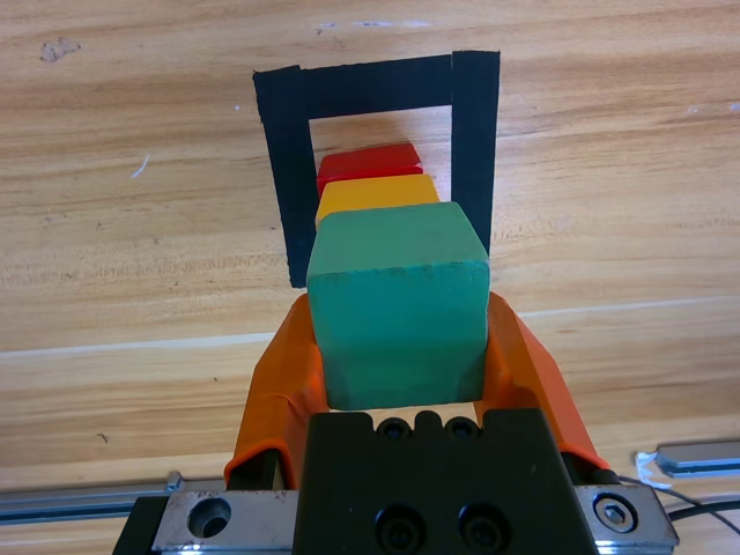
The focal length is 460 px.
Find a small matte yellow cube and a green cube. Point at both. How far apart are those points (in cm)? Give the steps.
Small matte yellow cube: at (371, 193), depth ~ 15.6 cm
Green cube: at (399, 276), depth ~ 9.8 cm
Difference across the image ~ 3.0 cm
Depth difference = 15.6 - 9.8 = 5.8 cm
Total distance = sqrt(difference across the image**2 + depth difference**2) = sqrt(3.0**2 + 5.8**2) = 6.5 cm
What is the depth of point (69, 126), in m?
0.197
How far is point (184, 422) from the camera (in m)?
0.282
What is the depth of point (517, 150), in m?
0.205
